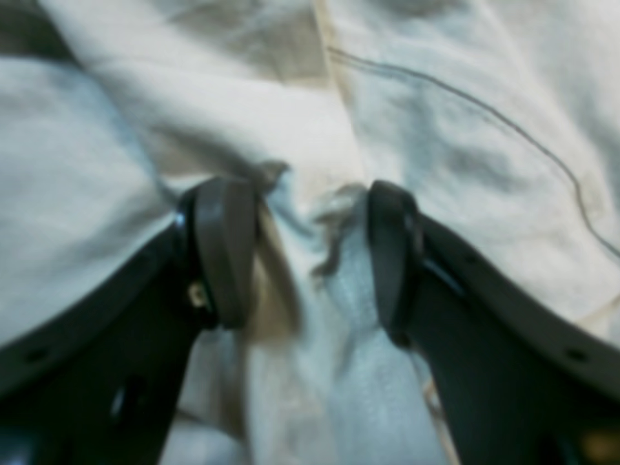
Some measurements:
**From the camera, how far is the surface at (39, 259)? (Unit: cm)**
11.0 cm.

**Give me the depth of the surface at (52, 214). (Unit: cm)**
Estimated at 11.0 cm.

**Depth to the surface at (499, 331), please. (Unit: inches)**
2.4 in.

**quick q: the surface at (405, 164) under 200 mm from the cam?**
yep

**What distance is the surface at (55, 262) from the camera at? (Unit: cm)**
Maybe 11.0 cm.

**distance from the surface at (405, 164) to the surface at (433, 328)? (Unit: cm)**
It's about 5.7 cm.

